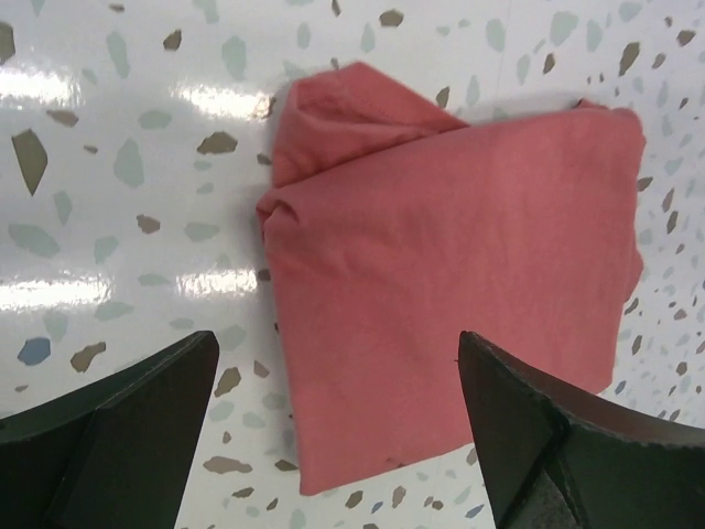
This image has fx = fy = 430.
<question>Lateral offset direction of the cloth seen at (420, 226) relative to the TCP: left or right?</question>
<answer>right</answer>
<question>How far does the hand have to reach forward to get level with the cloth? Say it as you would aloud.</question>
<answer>nine centimetres</answer>
